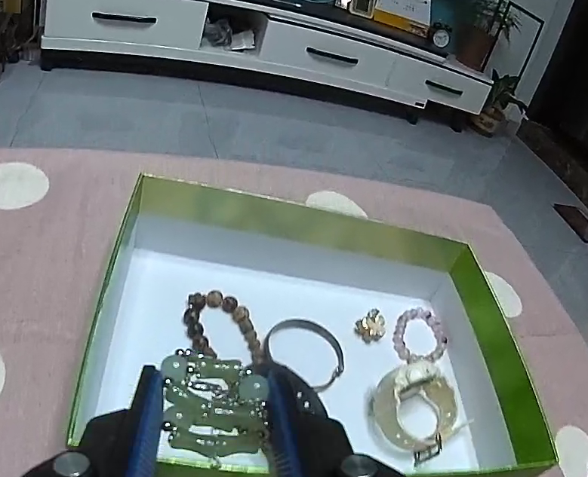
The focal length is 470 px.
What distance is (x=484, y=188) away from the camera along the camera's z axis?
1.896m

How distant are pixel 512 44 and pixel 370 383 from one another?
8.569 feet

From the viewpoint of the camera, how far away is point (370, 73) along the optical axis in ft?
6.263

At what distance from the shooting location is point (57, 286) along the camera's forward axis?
0.301 meters

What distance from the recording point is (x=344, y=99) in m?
2.015

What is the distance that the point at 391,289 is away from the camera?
406mm

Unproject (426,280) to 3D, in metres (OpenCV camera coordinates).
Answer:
(0.120, 0.036, 0.403)

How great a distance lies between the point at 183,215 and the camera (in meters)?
0.335

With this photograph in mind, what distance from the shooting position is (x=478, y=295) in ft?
1.159

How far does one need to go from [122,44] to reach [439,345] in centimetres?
160.4

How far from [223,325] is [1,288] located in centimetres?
16.4

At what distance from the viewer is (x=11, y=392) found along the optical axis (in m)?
0.227

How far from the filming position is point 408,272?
0.395 m

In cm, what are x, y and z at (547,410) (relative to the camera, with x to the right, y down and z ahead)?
(24.4, 15.3, 36.6)

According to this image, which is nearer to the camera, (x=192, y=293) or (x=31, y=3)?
(x=192, y=293)

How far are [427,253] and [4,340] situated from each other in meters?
0.331

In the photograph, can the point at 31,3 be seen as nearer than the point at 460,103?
Yes

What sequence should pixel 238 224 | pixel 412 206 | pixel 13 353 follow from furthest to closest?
1. pixel 412 206
2. pixel 238 224
3. pixel 13 353

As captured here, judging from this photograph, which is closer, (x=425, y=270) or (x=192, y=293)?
(x=192, y=293)

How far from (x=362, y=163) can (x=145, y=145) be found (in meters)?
0.767

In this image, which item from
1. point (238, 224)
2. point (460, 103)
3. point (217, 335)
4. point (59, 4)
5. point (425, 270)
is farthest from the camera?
point (460, 103)

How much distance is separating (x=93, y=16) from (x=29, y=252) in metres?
1.470

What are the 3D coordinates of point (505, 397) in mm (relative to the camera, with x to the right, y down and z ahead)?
(155, 109, 293)
